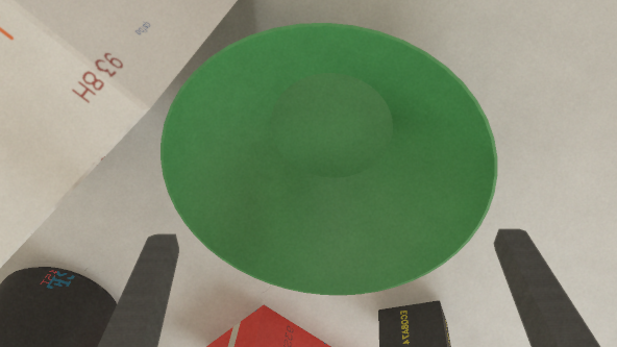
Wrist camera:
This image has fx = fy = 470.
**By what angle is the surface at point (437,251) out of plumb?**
28 degrees

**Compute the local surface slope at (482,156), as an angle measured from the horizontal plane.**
59 degrees

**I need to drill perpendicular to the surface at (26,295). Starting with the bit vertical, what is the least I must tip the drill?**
90 degrees

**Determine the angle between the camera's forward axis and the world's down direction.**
37 degrees

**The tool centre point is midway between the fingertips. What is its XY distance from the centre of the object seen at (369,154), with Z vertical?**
0.017 meters

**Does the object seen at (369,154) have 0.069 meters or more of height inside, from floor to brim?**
no

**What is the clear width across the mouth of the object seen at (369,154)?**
0.115 meters

